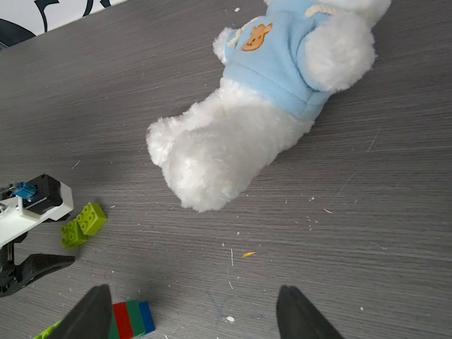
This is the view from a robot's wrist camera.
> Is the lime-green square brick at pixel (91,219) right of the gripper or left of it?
Left, judging by the image.
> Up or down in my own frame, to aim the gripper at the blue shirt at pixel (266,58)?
In the gripper frame, pointing straight at the blue shirt at pixel (266,58) requires the gripper to move up.
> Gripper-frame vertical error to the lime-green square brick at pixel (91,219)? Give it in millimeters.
It's 167 mm down in the gripper's frame.
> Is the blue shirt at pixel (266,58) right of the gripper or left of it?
Right, judging by the image.
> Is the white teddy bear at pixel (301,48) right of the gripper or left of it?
Right, judging by the image.
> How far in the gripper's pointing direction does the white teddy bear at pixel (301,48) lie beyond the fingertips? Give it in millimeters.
Around 155 mm to go.
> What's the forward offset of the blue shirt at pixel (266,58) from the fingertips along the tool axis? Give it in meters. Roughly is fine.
0.18 m or so.
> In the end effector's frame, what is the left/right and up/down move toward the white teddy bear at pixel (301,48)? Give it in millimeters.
It's 80 mm right and 66 mm up in the gripper's frame.
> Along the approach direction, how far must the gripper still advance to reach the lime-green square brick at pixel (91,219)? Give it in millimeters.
Close to 237 mm.
